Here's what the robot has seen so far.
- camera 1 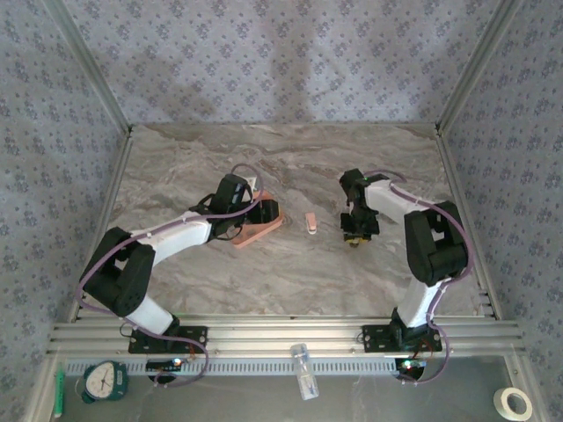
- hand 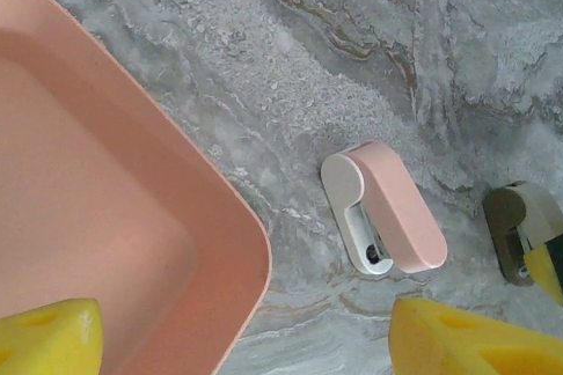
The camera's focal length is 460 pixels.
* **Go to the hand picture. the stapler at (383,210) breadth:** 0.042 metres
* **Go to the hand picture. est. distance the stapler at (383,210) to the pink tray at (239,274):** 0.081 metres
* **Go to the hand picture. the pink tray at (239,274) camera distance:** 0.165 metres
